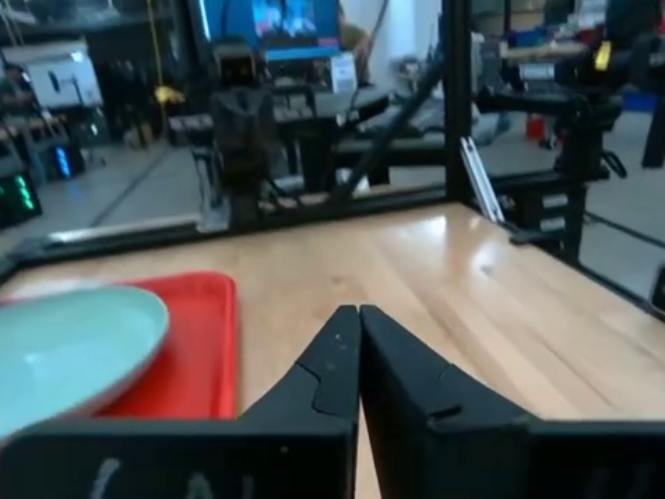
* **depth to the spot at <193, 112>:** 538 millimetres.
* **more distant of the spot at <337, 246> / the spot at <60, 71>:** The spot at <60, 71>.
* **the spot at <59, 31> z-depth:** 4748 millimetres.
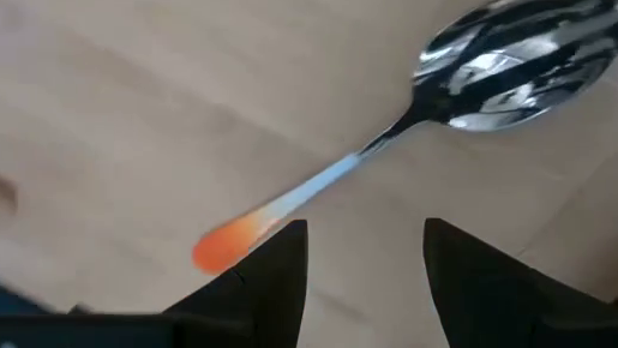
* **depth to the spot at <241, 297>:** 63 millimetres.
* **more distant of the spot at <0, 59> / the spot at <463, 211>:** The spot at <0, 59>.
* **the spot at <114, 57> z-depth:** 138 millimetres.
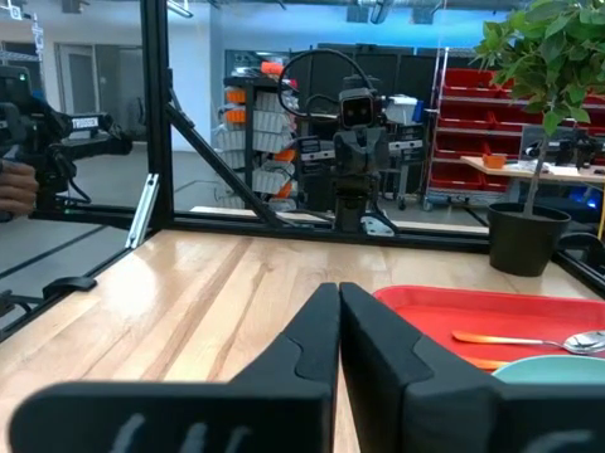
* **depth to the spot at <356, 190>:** 723 millimetres.
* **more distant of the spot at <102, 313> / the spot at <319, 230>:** The spot at <319, 230>.
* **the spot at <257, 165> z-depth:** 3003 millimetres.
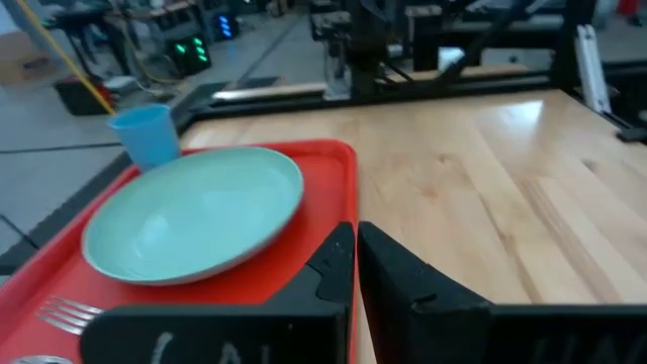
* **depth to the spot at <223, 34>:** 5105 millimetres.
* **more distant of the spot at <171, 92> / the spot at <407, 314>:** The spot at <171, 92>.
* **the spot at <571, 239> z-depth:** 308 millimetres.
